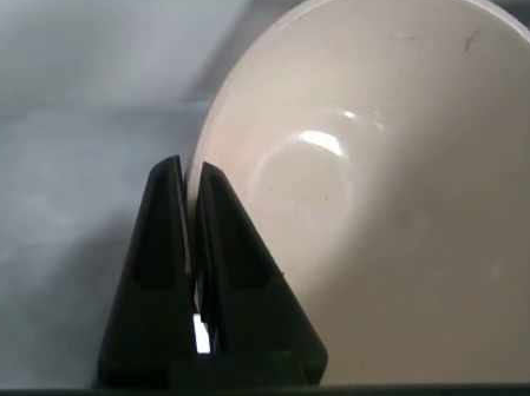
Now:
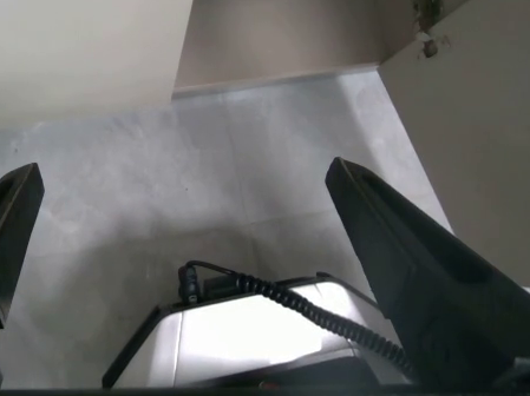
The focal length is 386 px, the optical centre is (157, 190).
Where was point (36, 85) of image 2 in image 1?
[54, 78]
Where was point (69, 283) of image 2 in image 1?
[59, 274]
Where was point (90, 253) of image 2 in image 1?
[83, 247]
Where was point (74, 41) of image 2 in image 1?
[107, 43]
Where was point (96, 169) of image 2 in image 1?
[96, 162]
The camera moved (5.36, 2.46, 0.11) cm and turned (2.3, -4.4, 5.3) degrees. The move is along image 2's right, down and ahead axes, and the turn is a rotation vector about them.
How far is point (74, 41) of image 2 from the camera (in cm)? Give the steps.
In image 1: (107, 43)
Lens distortion: small
Without the rotation = (107, 43) rotated by (-2.3, 4.4, -5.3) degrees = (125, 65)
Disparity in x = 125 - 74 = 51 px
Pixels from centre = 125 - 157 = -32 px
Depth = (focal length × move right - pixels from centre × move ahead) / disparity = (386 × 5.36 - (-32) × 0.11) / 51 = (2068.96 - (-3.52)) / 51 = 2072.48 / 51 = 40.6 cm
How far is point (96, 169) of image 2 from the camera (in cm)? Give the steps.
In image 1: (96, 162)
Lens distortion: small
Without the rotation = (96, 162) rotated by (-2.3, 4.4, -5.3) degrees = (125, 182)
Disparity in x = 125 - 96 = 29 px
Pixels from centre = 125 - 157 = -32 px
Depth = (focal length × move right - pixels from centre × move ahead) / disparity = (386 × 5.36 - (-32) × 0.11) / 29 = (2068.96 - (-3.52)) / 29 = 2072.48 / 29 = 71.5 cm
